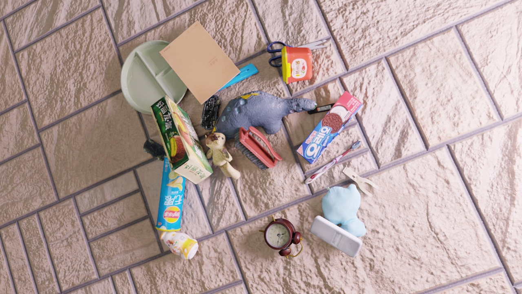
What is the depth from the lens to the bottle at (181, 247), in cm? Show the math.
Edges: (161, 233), (196, 252)
True span parallel to the image plane ≈ 11.4 cm
Span in pixels = √((196 - 161)² + (252 - 233)²) = 40 px
Focal length ≈ 370 px
Depth = focal length × true span / span in pixels = 370 × 11.4 / 40 = 105.5 cm
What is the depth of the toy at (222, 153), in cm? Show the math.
Edges: (213, 132), (232, 178)
True span parallel to the image plane ≈ 13.8 cm
Span in pixels = √((232 - 213)² + (178 - 132)²) = 50 px
Depth = focal length × true span / span in pixels = 370 × 13.8 / 50 = 102.1 cm
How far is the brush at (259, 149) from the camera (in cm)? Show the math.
Edges: (239, 129), (276, 163)
True span parallel to the image plane ≈ 13.6 cm
Span in pixels = √((276 - 239)² + (163 - 129)²) = 50 px
Depth = focal length × true span / span in pixels = 370 × 13.6 / 50 = 100.6 cm
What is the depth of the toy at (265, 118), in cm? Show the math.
Edges: (218, 118), (317, 105)
True span parallel to the image plane ≈ 27.5 cm
Span in pixels = √((317 - 218)² + (118 - 105)²) = 100 px
Depth = focal length × true span / span in pixels = 370 × 27.5 / 100 = 101.8 cm
